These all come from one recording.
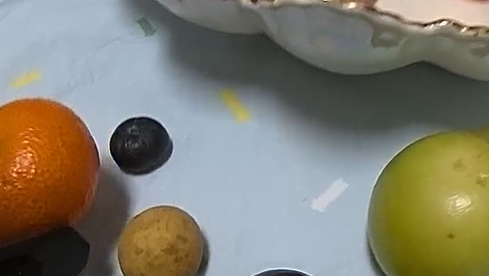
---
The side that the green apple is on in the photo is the right.
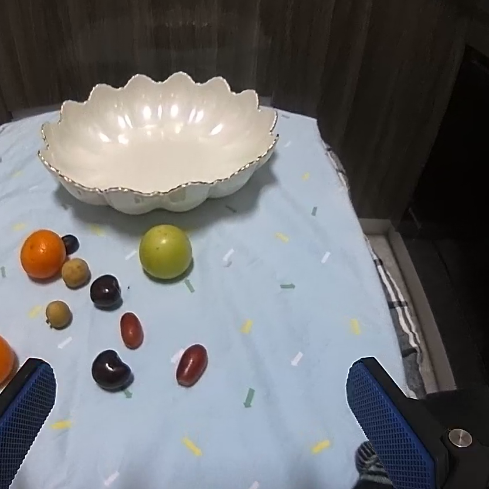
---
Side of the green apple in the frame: left.
